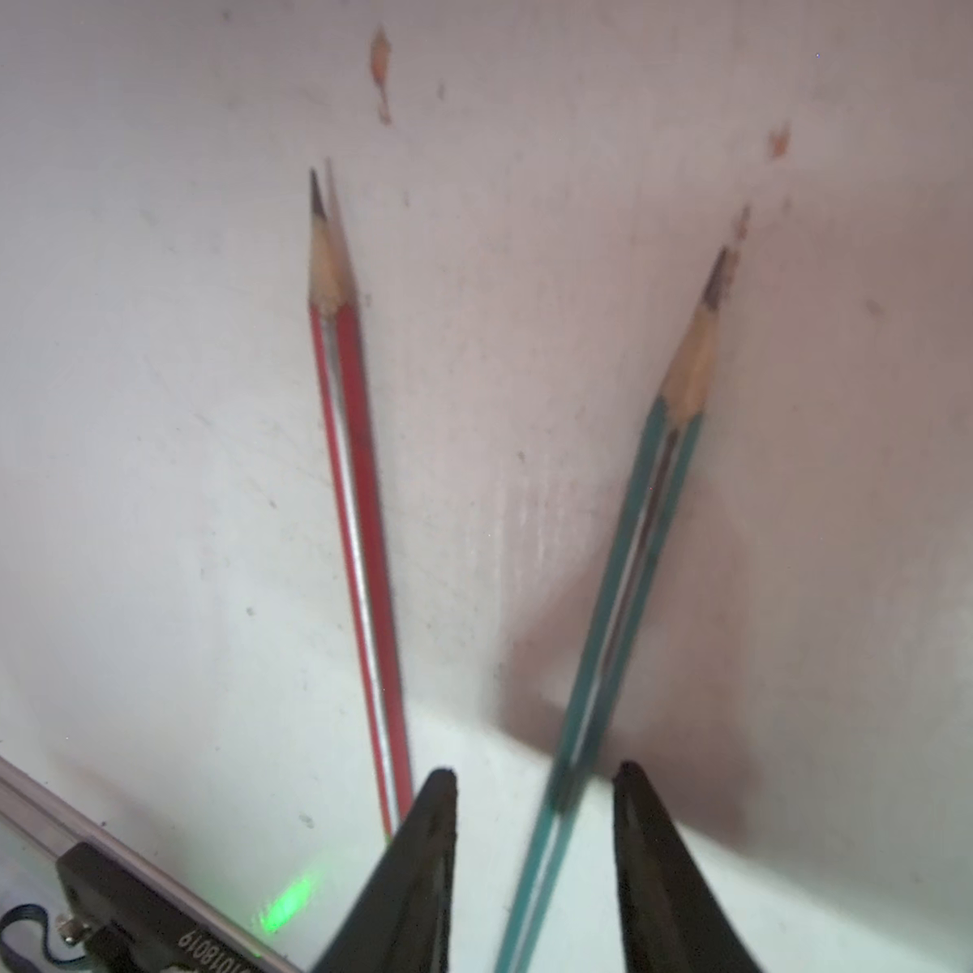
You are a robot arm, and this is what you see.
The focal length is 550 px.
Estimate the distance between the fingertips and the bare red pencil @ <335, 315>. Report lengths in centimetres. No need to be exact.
9 centimetres.

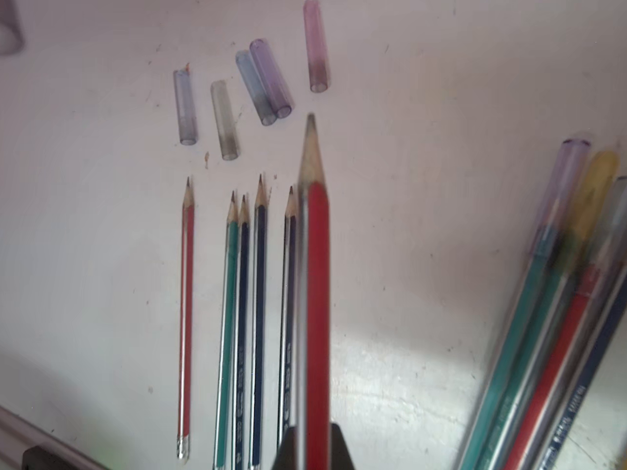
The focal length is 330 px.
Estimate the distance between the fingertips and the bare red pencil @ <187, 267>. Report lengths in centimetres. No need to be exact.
17 centimetres.

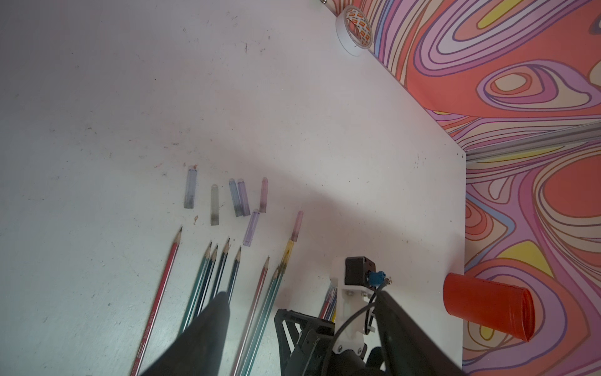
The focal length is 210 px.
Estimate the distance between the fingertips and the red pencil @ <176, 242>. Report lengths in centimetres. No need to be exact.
22 centimetres.

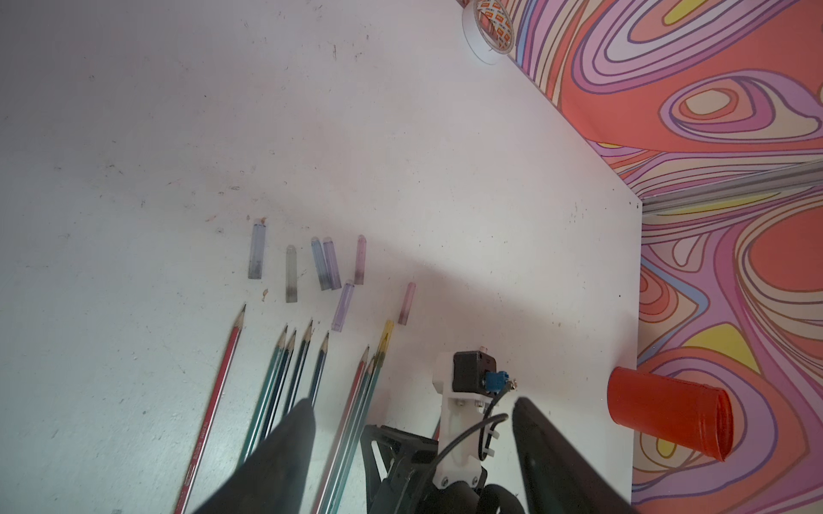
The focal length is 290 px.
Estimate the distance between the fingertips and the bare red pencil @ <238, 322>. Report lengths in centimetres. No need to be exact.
22 centimetres.

